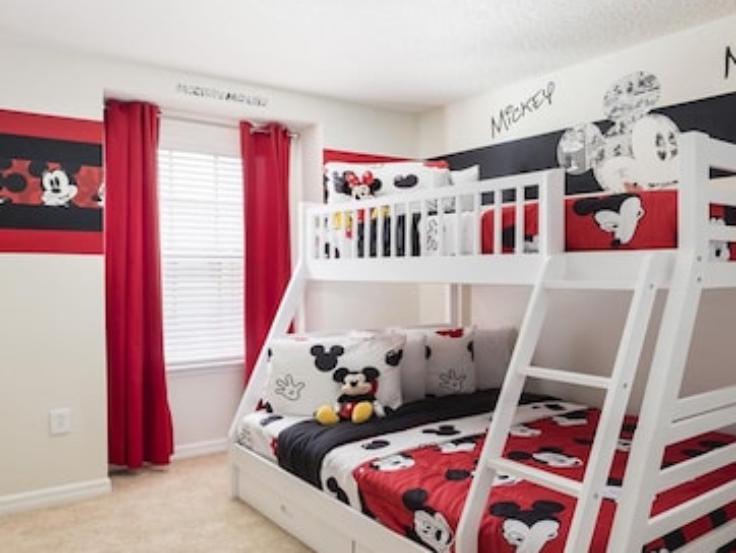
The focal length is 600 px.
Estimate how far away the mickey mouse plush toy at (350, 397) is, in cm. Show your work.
Endpoints: (314, 413), (386, 413)
Actual size ≈ 33.3 cm
Size in pixels = 386 - 314 = 72 px
Distance from the camera = focal length · actual size / size in pixels = 600 · 33.3 / 72 = 277.5 cm
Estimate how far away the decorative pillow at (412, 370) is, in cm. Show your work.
Endpoints: (413, 328), (413, 401)
Actual size ≈ 37.0 cm
Size in pixels = 401 - 328 = 73 px
Distance from the camera = focal length · actual size / size in pixels = 600 · 37.0 / 73 = 304.1 cm
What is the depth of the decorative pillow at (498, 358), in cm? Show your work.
Endpoints: (495, 327), (495, 388)
Actual size ≈ 33.8 cm
Size in pixels = 388 - 327 = 61 px
Distance from the camera = focal length · actual size / size in pixels = 600 · 33.8 / 61 = 332.5 cm
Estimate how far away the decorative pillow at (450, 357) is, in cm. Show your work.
Endpoints: (450, 328), (450, 394)
Actual size ≈ 35.0 cm
Size in pixels = 394 - 328 = 66 px
Distance from the camera = focal length · actual size / size in pixels = 600 · 35.0 / 66 = 318.2 cm
